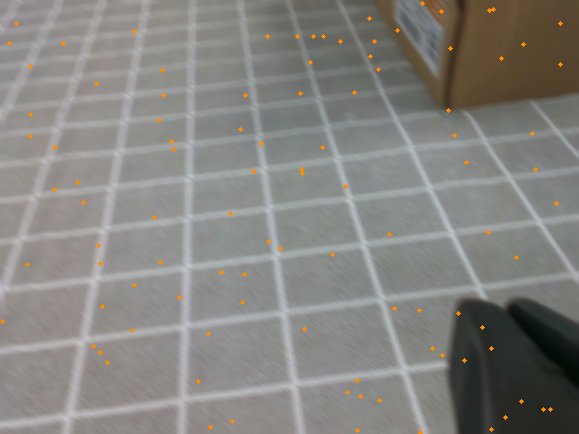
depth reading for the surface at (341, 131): 14.9 inches.
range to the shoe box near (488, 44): 13.8 inches.
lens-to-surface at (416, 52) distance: 16.3 inches.
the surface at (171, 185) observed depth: 13.8 inches.
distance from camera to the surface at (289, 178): 13.6 inches.
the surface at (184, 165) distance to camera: 14.5 inches.
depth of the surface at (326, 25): 20.1 inches.
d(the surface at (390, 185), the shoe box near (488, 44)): 4.5 inches.
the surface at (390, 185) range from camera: 13.1 inches.
